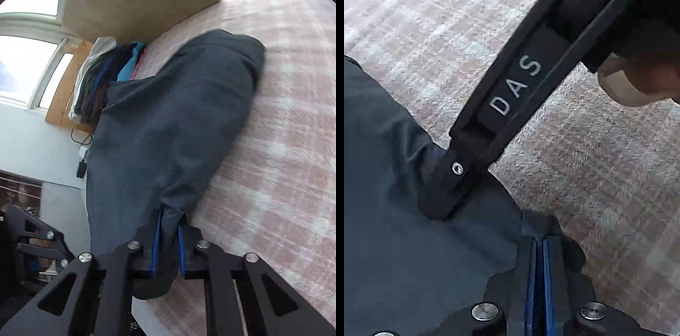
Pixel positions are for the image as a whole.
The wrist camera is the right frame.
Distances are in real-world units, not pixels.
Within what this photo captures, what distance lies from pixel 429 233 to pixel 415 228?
0.010 m

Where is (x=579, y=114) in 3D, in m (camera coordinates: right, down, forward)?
(0.052, -0.041, 0.247)

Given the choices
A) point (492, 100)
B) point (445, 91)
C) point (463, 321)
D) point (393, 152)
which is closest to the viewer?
point (463, 321)

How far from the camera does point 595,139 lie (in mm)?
240

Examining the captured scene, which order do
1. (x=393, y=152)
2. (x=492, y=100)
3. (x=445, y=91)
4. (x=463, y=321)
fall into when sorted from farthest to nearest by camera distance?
(x=445, y=91) > (x=393, y=152) > (x=492, y=100) > (x=463, y=321)

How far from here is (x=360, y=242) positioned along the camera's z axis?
0.642 ft

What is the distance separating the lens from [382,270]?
0.189 metres

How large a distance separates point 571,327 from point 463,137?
0.084m

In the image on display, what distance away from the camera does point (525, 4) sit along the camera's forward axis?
28.8cm

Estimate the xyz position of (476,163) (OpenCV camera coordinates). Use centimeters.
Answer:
(-1.5, -0.2, 13.6)

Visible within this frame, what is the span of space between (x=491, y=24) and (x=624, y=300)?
0.841ft

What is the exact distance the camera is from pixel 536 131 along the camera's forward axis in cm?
24.7

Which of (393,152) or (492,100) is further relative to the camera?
(393,152)

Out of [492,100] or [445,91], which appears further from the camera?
[445,91]

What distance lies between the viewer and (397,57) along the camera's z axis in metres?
0.285

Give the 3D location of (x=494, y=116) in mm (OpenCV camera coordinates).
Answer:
(-7, -20, 127)

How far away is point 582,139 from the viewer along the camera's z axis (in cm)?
24.1

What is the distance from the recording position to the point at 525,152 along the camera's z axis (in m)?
0.242

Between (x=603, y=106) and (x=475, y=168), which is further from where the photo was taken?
(x=603, y=106)

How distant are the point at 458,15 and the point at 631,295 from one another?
0.285 meters

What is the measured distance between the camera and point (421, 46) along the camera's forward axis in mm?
286

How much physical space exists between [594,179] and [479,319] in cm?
16.8

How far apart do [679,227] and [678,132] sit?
0.247 ft
